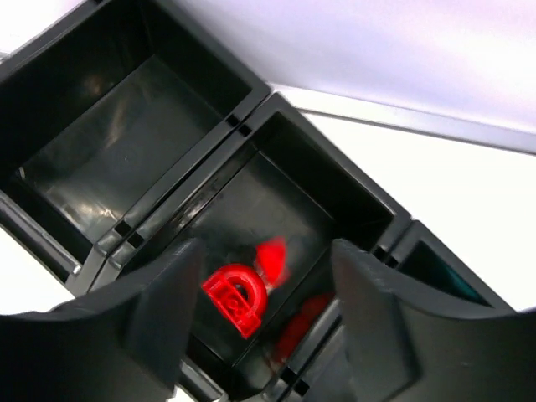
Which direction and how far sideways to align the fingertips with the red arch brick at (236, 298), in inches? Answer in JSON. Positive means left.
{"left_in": 0.8}
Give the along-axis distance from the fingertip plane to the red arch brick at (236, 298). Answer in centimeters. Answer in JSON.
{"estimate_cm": 2.2}
